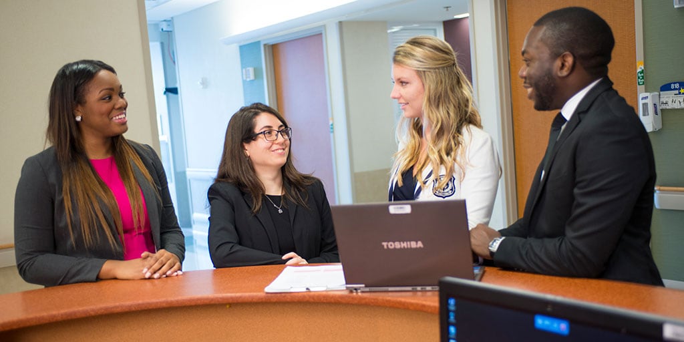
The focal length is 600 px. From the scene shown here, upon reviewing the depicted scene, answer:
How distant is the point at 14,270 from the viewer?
346 cm

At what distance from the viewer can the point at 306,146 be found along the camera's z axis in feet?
24.2

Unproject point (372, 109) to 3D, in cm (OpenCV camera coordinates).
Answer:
(35, -71, 682)

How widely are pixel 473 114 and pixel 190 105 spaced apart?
6.84 metres

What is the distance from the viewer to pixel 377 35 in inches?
271

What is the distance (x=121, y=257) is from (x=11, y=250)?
5.18ft

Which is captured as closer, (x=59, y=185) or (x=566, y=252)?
(x=566, y=252)

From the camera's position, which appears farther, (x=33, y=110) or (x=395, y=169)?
(x=33, y=110)

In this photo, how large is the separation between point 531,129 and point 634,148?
3.32 meters

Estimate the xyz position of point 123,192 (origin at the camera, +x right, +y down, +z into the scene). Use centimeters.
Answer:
(-83, 8, 227)

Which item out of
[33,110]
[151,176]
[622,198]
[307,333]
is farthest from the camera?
[33,110]

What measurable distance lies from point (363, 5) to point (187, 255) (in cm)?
358

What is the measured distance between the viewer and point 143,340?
1896 millimetres

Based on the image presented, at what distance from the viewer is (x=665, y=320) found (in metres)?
0.68

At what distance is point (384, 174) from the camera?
7031 millimetres

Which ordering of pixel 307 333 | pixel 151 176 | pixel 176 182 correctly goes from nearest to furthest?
pixel 307 333
pixel 151 176
pixel 176 182

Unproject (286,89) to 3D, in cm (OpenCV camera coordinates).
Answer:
(-70, -103, 751)

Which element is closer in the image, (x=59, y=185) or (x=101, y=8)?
(x=59, y=185)

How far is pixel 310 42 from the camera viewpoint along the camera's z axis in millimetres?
7059

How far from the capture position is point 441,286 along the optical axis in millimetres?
958

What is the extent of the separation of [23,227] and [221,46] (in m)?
6.24

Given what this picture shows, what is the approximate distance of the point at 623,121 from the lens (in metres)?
1.51

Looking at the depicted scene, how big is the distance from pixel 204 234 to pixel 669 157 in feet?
21.0
